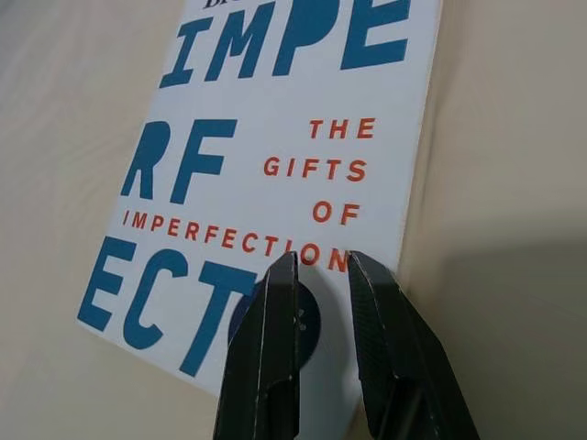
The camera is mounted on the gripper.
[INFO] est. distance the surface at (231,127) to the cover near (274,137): 0.024 m
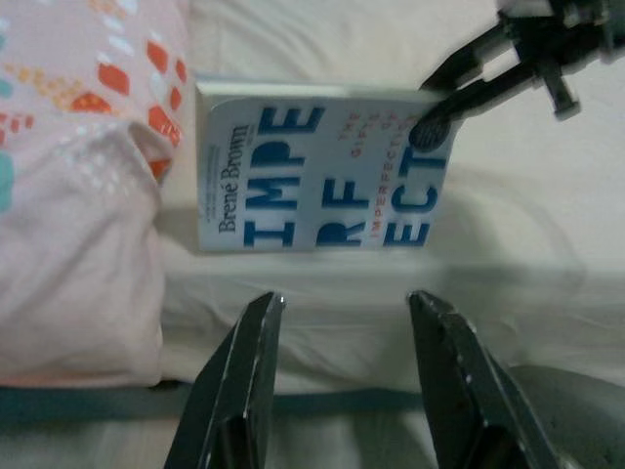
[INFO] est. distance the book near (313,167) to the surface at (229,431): 0.232 m
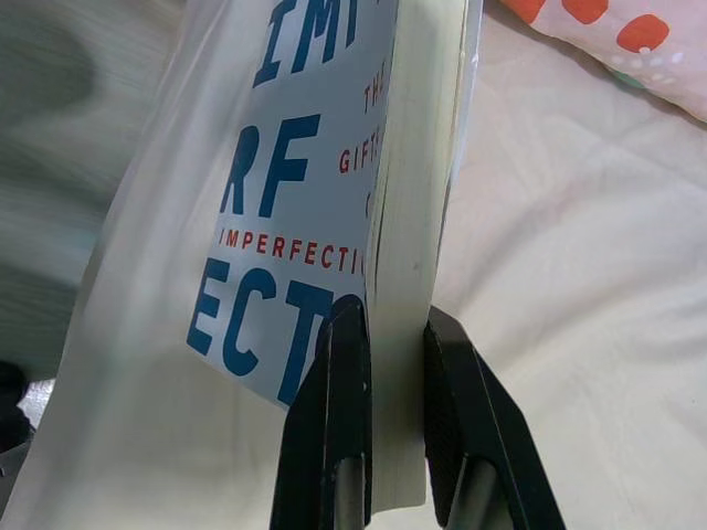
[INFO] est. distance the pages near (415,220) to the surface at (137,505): 0.177 m
